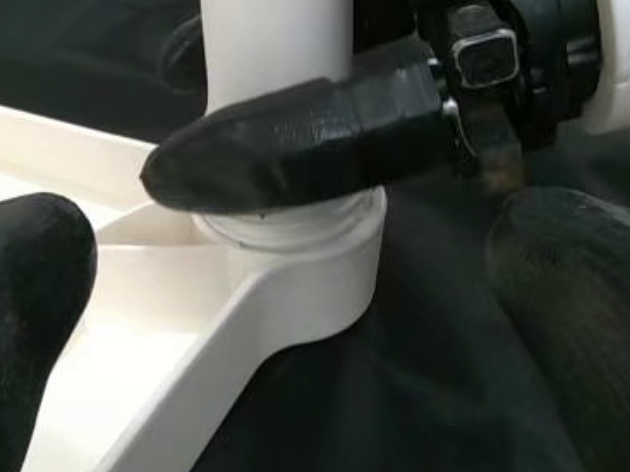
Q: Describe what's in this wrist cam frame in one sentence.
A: Black gripper fingers are around a white plastic part with a rounded socket and a white tube standing in it, over a dark background.
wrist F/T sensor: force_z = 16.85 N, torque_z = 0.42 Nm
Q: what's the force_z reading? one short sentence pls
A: The force_z reading is 16.85 N.
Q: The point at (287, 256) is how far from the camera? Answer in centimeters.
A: 18.3 cm
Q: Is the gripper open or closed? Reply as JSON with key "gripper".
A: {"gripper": "open"}
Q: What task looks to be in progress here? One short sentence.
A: The robot seems to be fitting a white tube into a socket on a white plastic frame, or pulling it out.
